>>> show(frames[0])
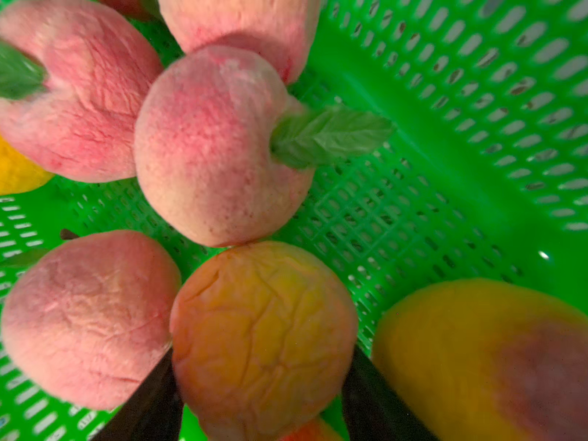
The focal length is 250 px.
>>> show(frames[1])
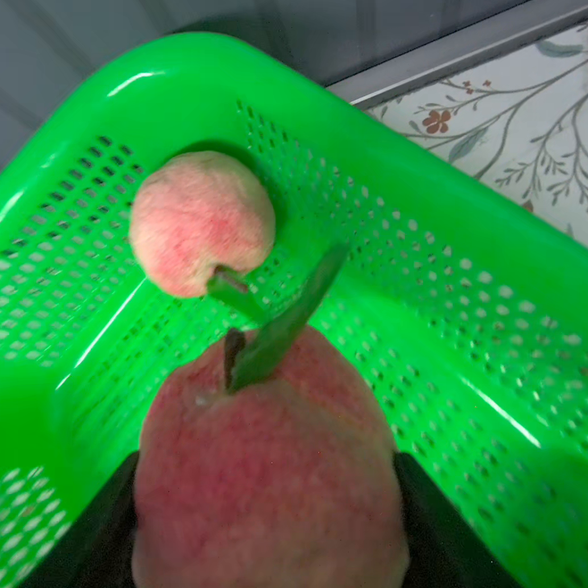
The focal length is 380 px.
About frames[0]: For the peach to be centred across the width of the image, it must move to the right.
